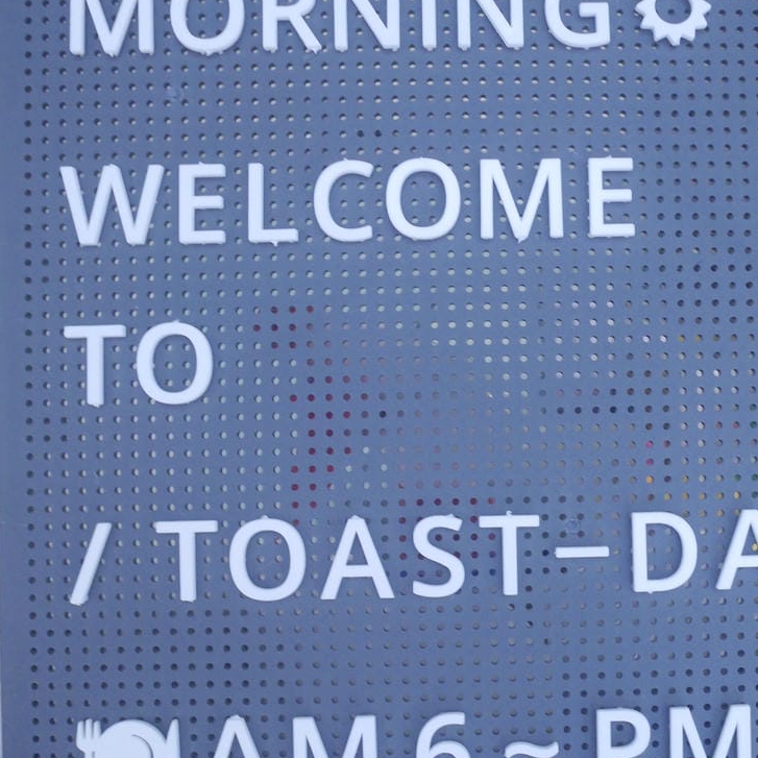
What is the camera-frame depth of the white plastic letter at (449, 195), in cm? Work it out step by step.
Opposite edges: (423, 157), (423, 241)
Actual span across the line of sight ≈ 2.2 cm
Span in the image = 241 − 157 = 84 px
Focal length ≈ 1350 px
Depth = focal length × actual span / span in the image = 1350 × 2.2 / 84 = 35.4 cm
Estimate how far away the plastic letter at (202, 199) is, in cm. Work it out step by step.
Opposite edges: (202, 163), (201, 244)
Actual span across the line of sight ≈ 2.1 cm
Span in the image = √((202 − 201)² + (244 − 163)²) = 81 px
Depth = focal length × actual span / span in the image = 1350 × 2.1 / 81 = 35.0 cm
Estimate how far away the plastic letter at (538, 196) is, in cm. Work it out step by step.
Opposite edges: (480, 201), (562, 201)
Actual span across the line of sight ≈ 2.2 cm
Span in the image = 562 − 480 = 82 px
Depth = focal length × actual span / span in the image = 1350 × 2.2 / 82 = 36.2 cm
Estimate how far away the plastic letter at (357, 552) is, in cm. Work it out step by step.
Opposite edges: (353, 516), (392, 598)
Actual span across the line of sight ≈ 2.4 cm
Span in the image = √((392 − 353)² + (598 − 516)²) = 91 px
Depth = focal length × actual span / span in the image = 1350 × 2.4 / 91 = 35.6 cm
